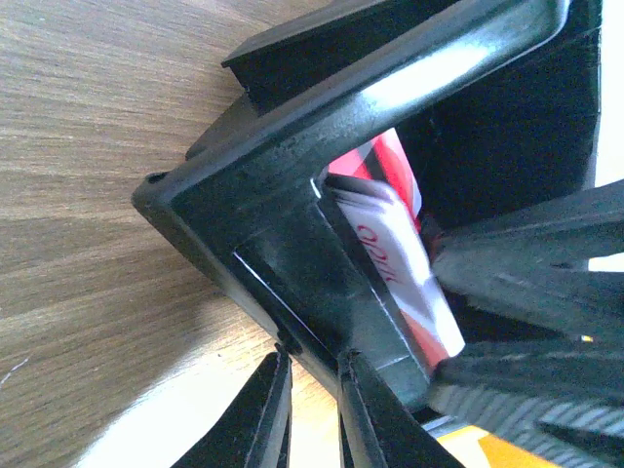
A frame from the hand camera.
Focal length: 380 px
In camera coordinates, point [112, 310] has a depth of 8.3 cm.
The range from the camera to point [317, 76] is 8.4 cm.
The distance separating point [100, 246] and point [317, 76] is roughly 5.9 cm.
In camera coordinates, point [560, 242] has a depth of 7.2 cm.
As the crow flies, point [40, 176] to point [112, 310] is 3.1 cm.
